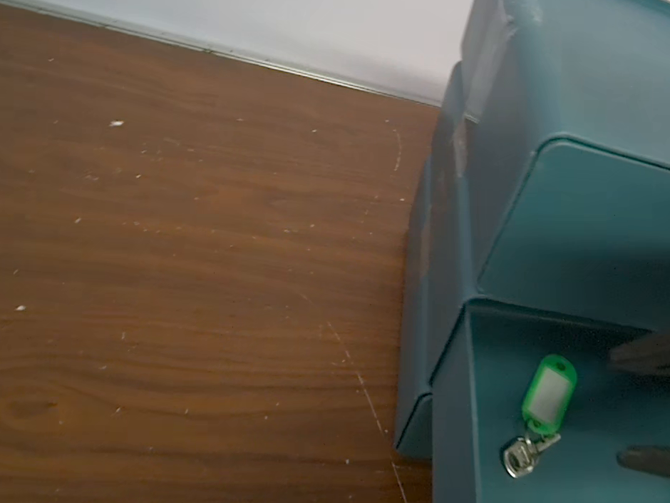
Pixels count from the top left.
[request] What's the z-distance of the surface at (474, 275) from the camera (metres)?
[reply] 0.185
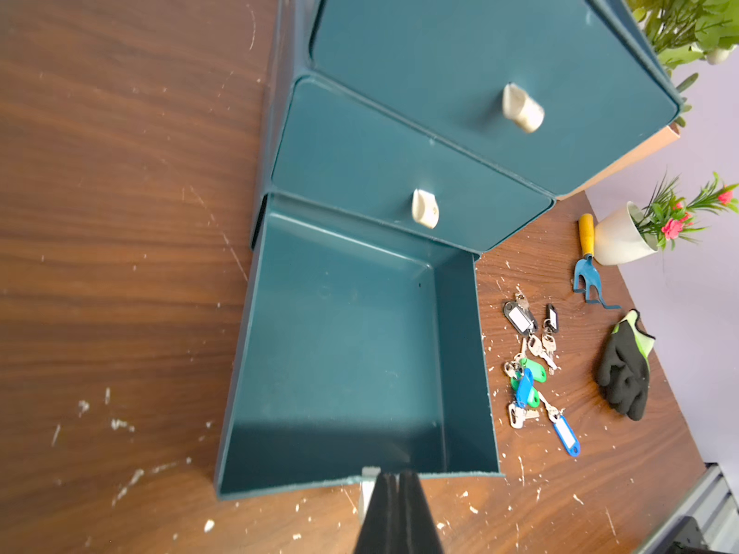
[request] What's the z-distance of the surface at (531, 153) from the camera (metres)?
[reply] 0.183
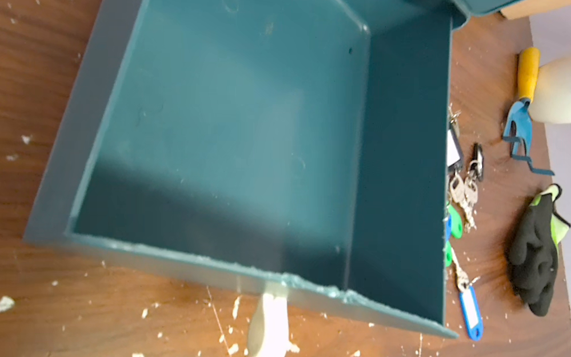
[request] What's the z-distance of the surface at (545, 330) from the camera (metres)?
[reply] 0.554
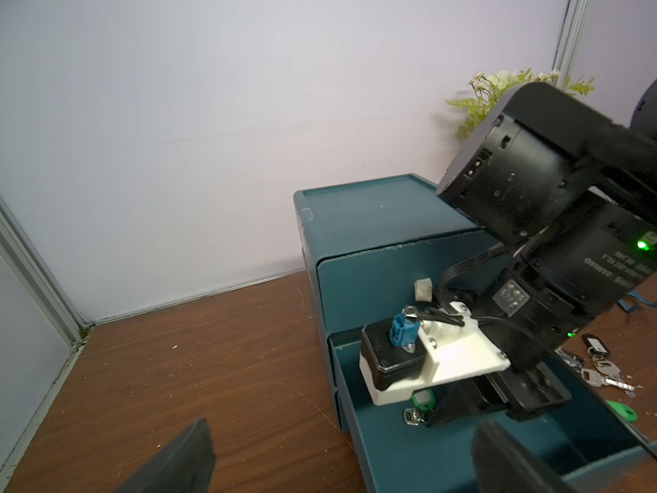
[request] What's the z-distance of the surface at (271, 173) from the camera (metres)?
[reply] 0.590
